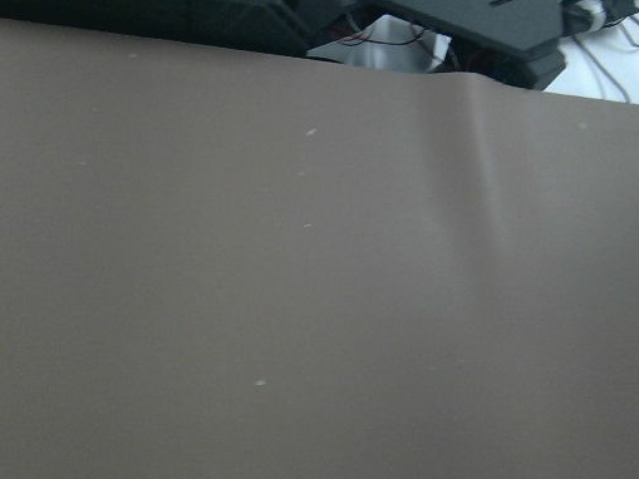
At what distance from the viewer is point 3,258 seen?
1.357 feet

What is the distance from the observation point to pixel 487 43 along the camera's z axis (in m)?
0.581

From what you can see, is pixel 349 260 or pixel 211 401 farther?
pixel 349 260

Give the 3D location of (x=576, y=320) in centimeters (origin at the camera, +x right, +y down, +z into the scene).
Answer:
(21.8, 6.9, 49.5)

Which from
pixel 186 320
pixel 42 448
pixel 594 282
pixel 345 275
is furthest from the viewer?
pixel 594 282

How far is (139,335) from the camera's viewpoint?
16.31 inches

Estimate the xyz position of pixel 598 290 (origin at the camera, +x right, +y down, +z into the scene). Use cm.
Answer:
(24.3, 4.5, 51.1)

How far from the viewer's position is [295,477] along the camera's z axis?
0.401 meters

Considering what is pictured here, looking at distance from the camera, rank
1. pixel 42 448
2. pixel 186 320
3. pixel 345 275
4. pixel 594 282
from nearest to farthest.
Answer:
1. pixel 42 448
2. pixel 186 320
3. pixel 345 275
4. pixel 594 282

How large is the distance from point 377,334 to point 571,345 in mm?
169

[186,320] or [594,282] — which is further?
[594,282]

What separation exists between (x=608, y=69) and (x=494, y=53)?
247 mm

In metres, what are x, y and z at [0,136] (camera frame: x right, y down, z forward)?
(-0.244, -0.079, 0.447)

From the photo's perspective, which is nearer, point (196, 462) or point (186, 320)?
point (196, 462)

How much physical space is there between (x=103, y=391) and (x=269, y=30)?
12.96 inches

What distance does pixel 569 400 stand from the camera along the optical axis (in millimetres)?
466

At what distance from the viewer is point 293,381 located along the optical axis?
0.425 m

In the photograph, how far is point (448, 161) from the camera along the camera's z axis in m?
0.528

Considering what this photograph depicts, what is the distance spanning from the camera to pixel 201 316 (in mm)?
429

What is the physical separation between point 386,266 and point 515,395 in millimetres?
144

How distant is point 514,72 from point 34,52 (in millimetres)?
452

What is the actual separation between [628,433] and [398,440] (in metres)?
0.195

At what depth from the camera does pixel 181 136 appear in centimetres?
48.0
